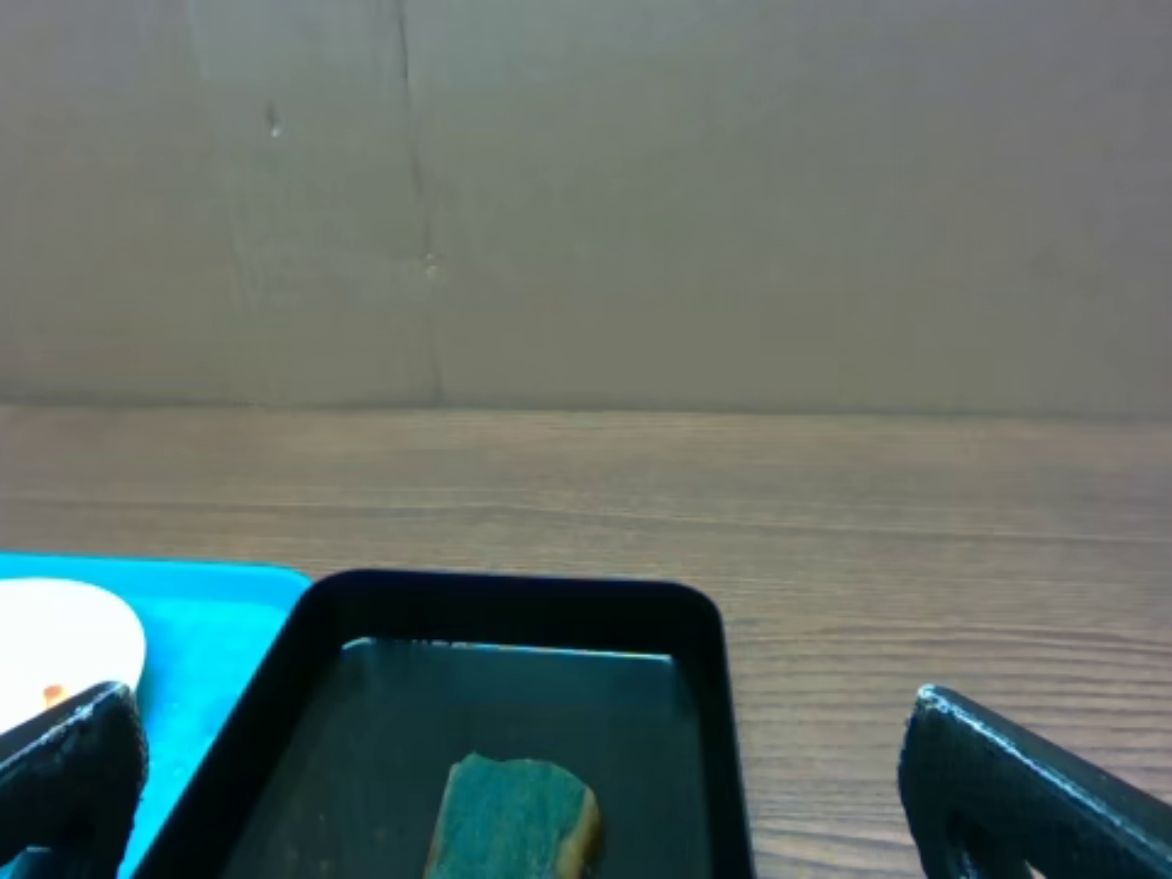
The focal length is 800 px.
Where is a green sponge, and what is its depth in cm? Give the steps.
Pixel: (516, 831)
Endpoints: (438, 816), (599, 816)
Span in the image = 599 - 438 = 161 px
Actual span ≈ 5.4 cm
Distance = focal length × actual span / span in the image = 800 × 5.4 / 161 = 26.8 cm
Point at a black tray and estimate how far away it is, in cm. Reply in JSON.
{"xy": [430, 667], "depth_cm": 36.8}
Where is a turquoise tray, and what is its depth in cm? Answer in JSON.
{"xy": [213, 606], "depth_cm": 41.6}
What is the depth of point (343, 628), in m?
0.379
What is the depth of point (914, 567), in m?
0.429
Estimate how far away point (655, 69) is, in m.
0.528
